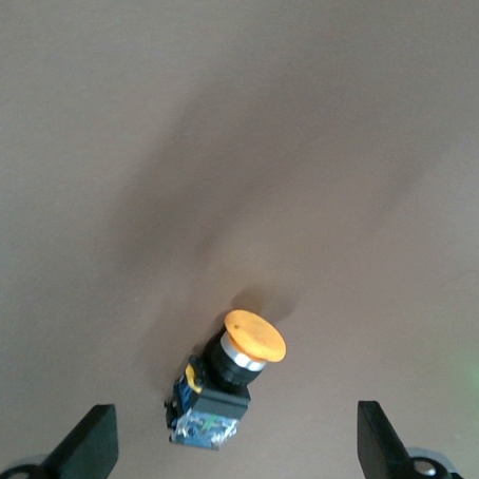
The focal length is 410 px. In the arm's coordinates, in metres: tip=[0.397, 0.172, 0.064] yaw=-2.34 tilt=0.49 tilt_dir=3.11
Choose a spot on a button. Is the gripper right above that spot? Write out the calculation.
Button: at (230, 375)
Where the gripper would land: (200, 315)
Error right in the image ≈ 0.009 m
Error up in the image ≈ -0.022 m
Image right, in the arm's axes = (cos(yaw), sin(yaw)) = (cos(-2.34), sin(-2.34)) = (-0.696, -0.718)
Image up, in the arm's axes = (-sin(yaw), cos(yaw)) = (0.718, -0.696)
Move = error right · image right + error up · image up = 0.009 · (-0.696, -0.718) + (-0.022) · (0.718, -0.696) = (-0.022, 0.009) m
New position = tip + move = (0.397, 0.172) + (-0.022, 0.009) = (0.375, 0.181) m
Distance to move = √((-0.022)² + 0.009²) = 0.024 m
Lined up (within 0.02 m)? 0.024 ≥ 0.02, so no
